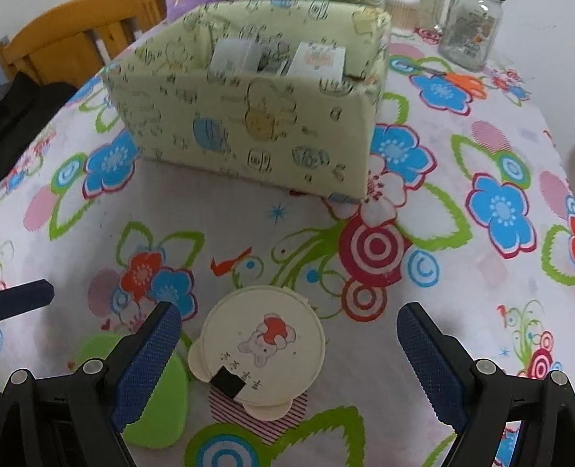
From this vantage point, how far off is the point at 161,5 in cm? Round it.
around 44 cm
Is the point at 408,385 more in the foreground than the point at 490,197?
yes
So how far away from us is the point at 181,120 in this picture in cm? Round it.
around 18 cm
